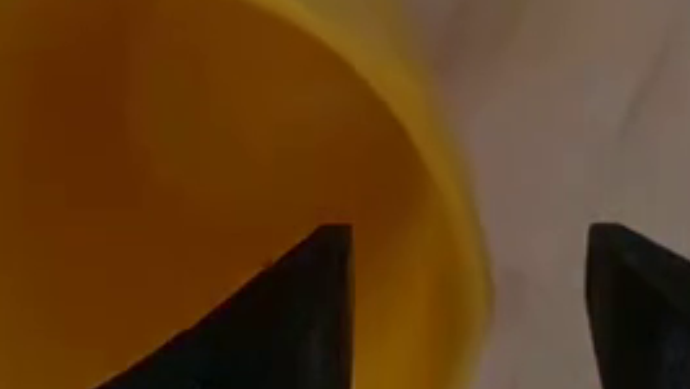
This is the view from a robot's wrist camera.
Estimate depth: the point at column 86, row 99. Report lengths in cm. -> The camera sees the point at column 86, row 99 at a depth of 17.5 centimetres.
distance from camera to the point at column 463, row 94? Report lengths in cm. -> The range from the camera to the point at column 463, row 94 is 19.1 centimetres.
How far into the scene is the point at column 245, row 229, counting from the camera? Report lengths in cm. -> The point at column 245, row 229 appears at a camera distance of 20.1 centimetres.
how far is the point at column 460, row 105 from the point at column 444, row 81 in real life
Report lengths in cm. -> Straight-line distance, the point at column 444, row 81 to the point at column 460, row 105: 0.7 centimetres.
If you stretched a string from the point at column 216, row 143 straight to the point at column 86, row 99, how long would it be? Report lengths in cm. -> The distance from the point at column 216, row 143 to the point at column 86, row 99 is 3.2 centimetres.
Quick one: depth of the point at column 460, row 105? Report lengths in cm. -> The distance between the lens and the point at column 460, row 105 is 19.3 centimetres.
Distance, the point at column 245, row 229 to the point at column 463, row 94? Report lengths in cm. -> As the crow flies, the point at column 245, row 229 to the point at column 463, row 94 is 6.0 centimetres.
